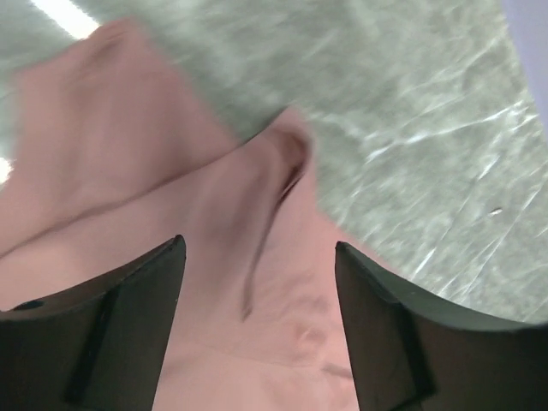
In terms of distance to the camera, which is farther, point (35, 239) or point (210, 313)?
point (210, 313)

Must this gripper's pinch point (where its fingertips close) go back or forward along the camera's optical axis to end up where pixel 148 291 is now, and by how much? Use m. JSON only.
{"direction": "back", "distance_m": 0.043}

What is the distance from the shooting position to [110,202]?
19.9 cm

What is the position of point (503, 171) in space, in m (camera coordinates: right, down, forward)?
(0.238, -0.037, 0.341)

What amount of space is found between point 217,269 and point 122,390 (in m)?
0.15

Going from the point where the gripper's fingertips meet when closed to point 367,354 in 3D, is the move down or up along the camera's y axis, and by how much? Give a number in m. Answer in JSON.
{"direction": "down", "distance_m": 0.026}

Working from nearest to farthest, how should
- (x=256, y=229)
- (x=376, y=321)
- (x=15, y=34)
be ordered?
(x=376, y=321) → (x=15, y=34) → (x=256, y=229)

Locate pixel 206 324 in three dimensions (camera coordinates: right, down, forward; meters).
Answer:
(-0.051, 0.090, 0.260)

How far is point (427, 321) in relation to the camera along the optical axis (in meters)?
0.07

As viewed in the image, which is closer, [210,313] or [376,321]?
[376,321]

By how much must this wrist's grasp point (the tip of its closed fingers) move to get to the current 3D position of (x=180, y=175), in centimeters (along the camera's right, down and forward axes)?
(-5.2, -3.8, 6.1)

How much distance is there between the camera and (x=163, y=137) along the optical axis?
0.651ft

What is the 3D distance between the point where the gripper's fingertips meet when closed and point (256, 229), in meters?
0.10

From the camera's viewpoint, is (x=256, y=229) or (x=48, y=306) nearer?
(x=48, y=306)

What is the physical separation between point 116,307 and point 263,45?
0.17m

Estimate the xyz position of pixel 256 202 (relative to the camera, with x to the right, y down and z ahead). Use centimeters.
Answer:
(-1.2, -0.4, 23.8)

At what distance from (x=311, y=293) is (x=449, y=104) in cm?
19.8

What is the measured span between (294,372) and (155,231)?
0.659 ft

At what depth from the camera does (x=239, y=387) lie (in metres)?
0.30

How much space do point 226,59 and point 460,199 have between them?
0.26 meters

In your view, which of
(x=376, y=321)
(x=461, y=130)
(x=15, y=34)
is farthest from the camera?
(x=461, y=130)

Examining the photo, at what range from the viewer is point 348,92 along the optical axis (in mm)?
237

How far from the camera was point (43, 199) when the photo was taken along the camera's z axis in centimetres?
18.5

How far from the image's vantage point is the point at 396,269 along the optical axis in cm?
32.8

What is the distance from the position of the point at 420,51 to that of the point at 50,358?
281mm

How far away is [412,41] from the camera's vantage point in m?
0.24

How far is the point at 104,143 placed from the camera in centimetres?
18.7
